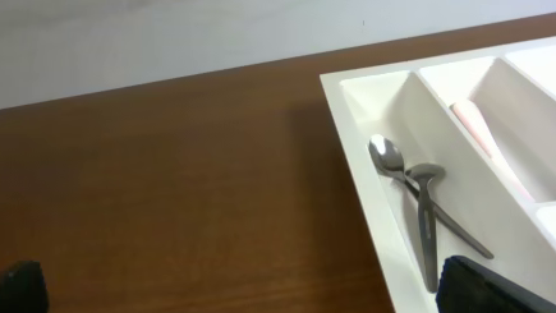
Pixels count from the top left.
Q1. Compared with the jaws, is the spoon at (387,157) on the left or the right? Return JSON.
A1. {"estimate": "right"}

Q2. What is the remaining forward travel for the fingers to reach the spoon at (387,157) in cm? Return JSON.
A2. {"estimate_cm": 25.8}

